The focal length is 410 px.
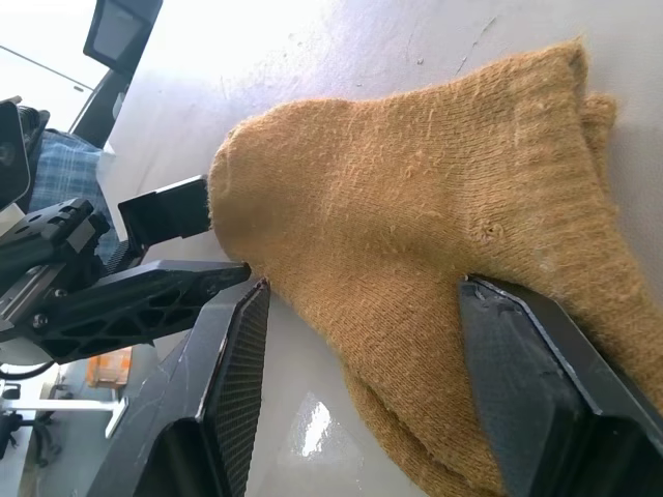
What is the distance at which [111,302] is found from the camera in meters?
0.15

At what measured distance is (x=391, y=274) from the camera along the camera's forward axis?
0.360 ft

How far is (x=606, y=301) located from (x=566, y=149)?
0.03 m

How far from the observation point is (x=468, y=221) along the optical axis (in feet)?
0.30

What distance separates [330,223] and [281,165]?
0.03 m

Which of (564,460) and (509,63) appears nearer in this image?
(564,460)

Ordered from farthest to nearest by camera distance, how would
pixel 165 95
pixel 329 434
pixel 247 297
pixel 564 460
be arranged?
1. pixel 165 95
2. pixel 329 434
3. pixel 247 297
4. pixel 564 460

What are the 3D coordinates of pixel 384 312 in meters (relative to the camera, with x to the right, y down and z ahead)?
(0.015, 0.017, 0.108)

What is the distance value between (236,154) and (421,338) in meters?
0.09

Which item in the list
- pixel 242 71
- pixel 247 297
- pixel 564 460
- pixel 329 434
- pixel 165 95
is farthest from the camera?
pixel 165 95

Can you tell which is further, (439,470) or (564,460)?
(439,470)

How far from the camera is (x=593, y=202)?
77 millimetres

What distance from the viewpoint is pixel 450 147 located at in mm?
101

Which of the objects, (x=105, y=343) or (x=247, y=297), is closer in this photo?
(x=247, y=297)

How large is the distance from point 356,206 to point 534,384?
6.7cm

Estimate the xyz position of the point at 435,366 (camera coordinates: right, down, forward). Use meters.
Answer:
(0.026, 0.028, 0.097)

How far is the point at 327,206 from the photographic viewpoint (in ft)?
0.42

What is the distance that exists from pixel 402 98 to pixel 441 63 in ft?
0.12

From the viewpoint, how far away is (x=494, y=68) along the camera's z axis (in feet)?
0.31

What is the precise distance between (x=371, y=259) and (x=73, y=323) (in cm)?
11.0

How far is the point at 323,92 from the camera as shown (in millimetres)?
192

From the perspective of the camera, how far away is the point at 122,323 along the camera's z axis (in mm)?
150

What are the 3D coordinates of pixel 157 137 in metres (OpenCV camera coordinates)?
(-0.160, -0.106, 0.387)
